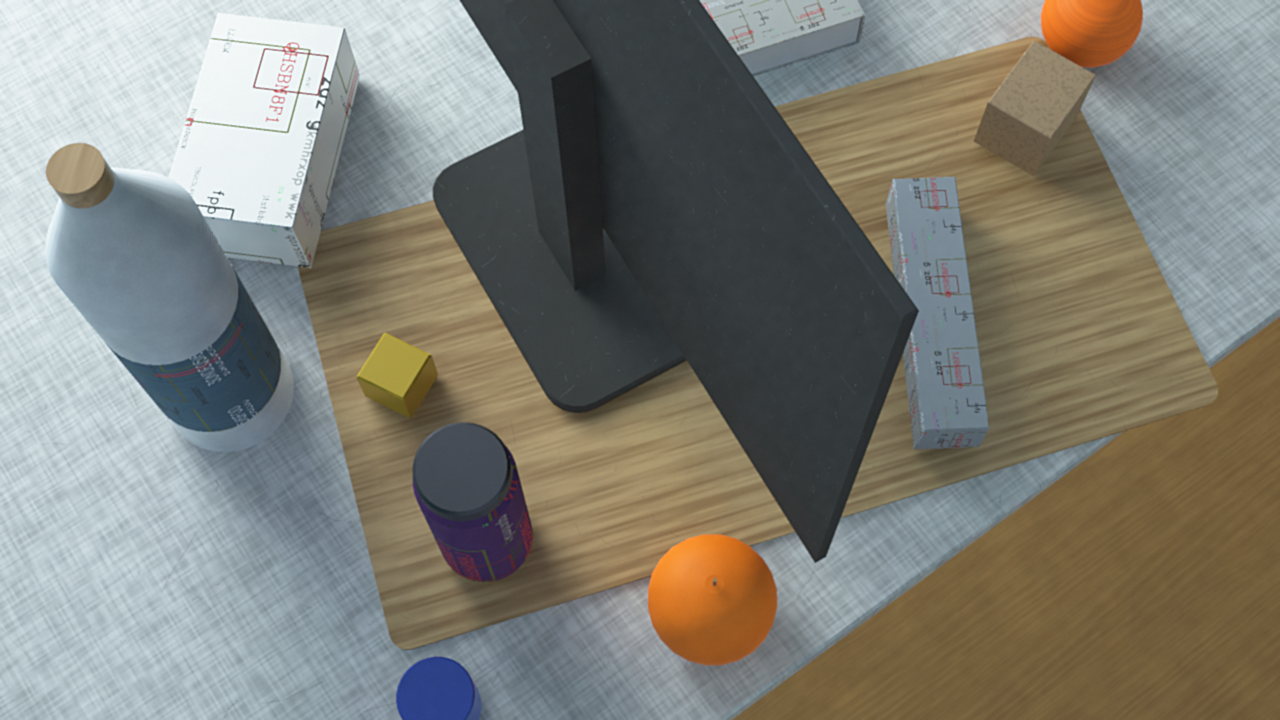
1. please estimate depth for the box @ (941, 316)
I need it in mm.
1040 millimeters
2. Could you figure out which of the monitor @ (690, 234) and pixel (576, 230) is farther away?
pixel (576, 230)
3. For the log: distance between pixel (47, 37) and the monitor @ (690, 234), in mm?
630 millimeters
4. Let me know the depth of pixel (512, 74). I need it in mm.
1054 millimeters
5. Which has the larger distance to the camera, the jar @ (473, 501) or pixel (47, 37)?
pixel (47, 37)
6. Pixel (180, 226) — depth, in mm?
839 millimeters
7. Pixel (257, 201): more than 2000 millimeters from the lens or not? Yes or no?
no
8. Give me the range from the camera to pixel (1133, 395). I need it in mm.
1057 millimeters
